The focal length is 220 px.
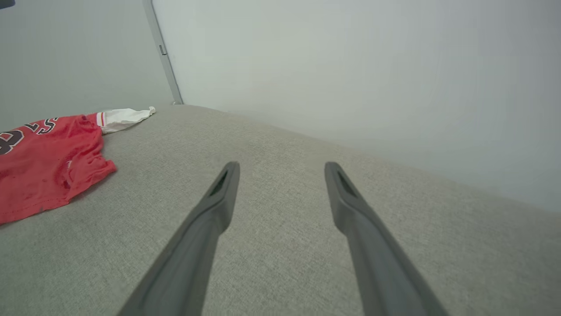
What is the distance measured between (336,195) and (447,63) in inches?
16.46

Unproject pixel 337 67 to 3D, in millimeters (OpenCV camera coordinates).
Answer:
(128, -193, 470)

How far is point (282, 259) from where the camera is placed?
0.19 m

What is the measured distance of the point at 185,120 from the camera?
479 mm

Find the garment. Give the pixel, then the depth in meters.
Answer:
[48,166], 0.299 meters

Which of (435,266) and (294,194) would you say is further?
(294,194)

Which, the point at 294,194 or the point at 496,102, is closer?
the point at 294,194

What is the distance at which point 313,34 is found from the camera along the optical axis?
46.8 centimetres

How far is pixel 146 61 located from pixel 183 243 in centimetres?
94.9

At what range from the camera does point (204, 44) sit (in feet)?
2.25

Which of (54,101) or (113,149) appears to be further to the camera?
(54,101)

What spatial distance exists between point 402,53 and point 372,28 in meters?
0.07

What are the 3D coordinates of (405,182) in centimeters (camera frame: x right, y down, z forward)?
(16.7, 3.7, 28.1)

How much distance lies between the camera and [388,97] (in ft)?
1.43

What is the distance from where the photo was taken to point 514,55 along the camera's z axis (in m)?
0.30

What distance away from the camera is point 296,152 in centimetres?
34.5

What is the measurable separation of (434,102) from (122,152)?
573mm

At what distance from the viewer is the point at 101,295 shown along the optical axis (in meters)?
0.17
